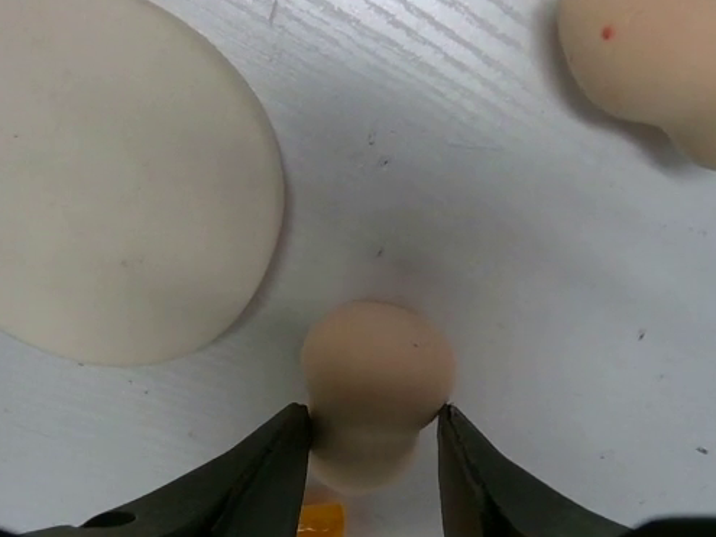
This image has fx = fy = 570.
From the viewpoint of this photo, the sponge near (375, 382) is 13 centimeters away.
